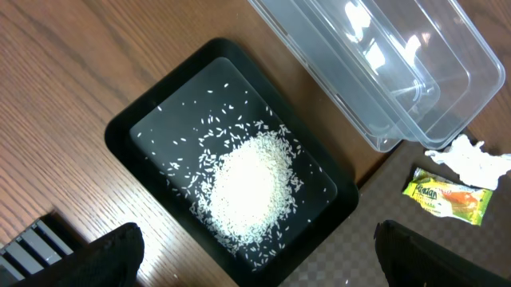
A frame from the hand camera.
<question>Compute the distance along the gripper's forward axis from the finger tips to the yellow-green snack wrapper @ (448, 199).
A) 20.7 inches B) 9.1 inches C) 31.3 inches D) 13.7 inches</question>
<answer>B</answer>
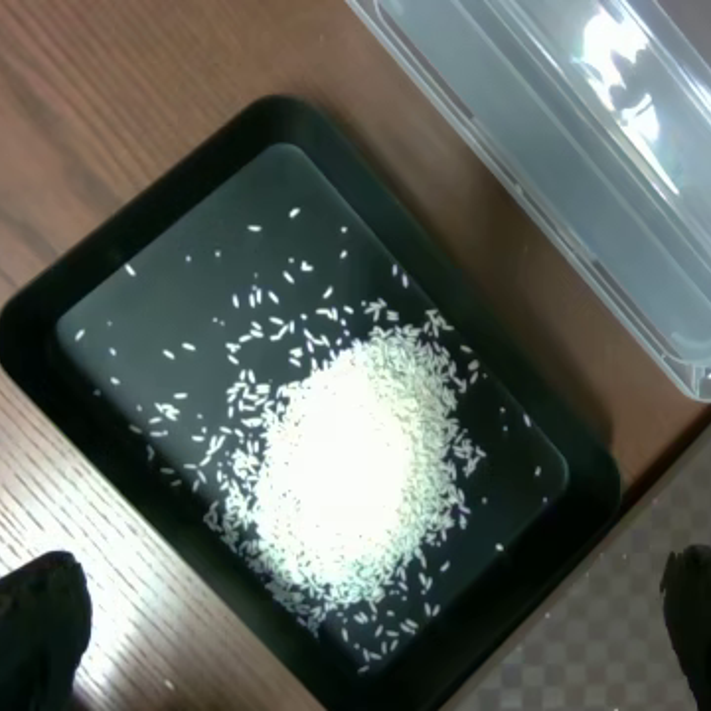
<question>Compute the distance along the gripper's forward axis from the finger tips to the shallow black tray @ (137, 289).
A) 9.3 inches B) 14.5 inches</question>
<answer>A</answer>
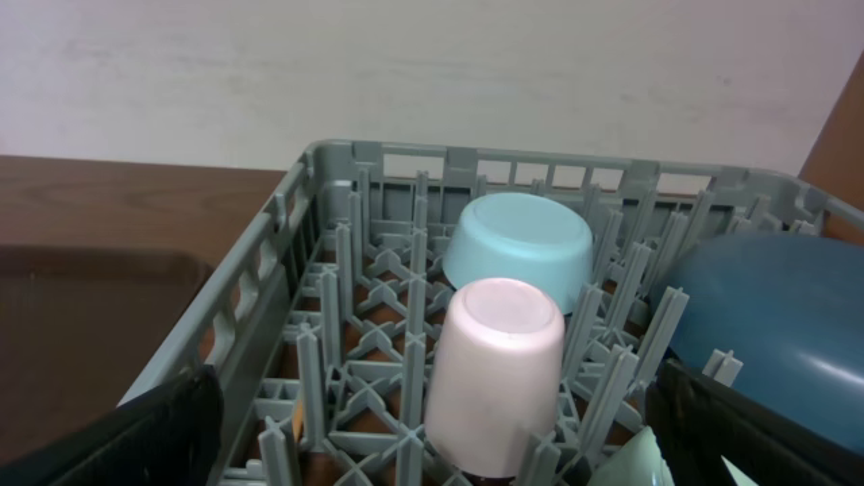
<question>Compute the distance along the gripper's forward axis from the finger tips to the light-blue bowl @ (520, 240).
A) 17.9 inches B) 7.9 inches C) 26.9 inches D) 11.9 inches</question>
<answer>B</answer>
